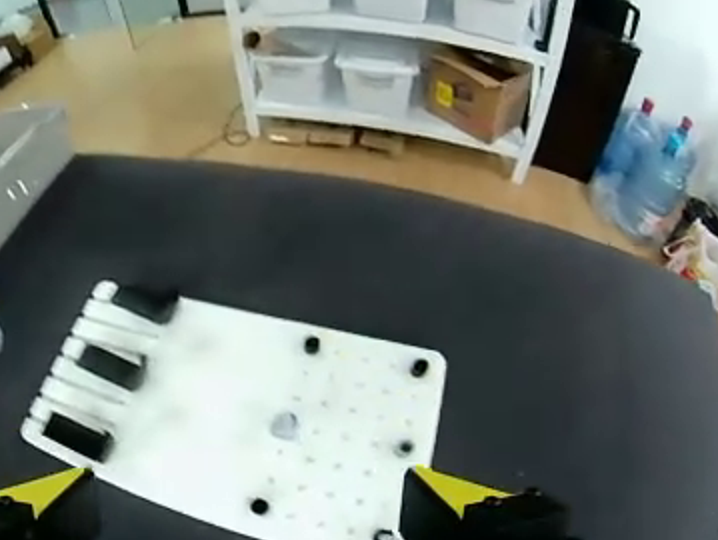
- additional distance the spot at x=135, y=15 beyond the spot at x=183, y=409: 259.0 cm
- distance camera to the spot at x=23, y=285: 32.5 cm
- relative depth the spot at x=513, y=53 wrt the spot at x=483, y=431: 96.5 cm
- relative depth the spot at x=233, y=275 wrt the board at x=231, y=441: 9.4 cm
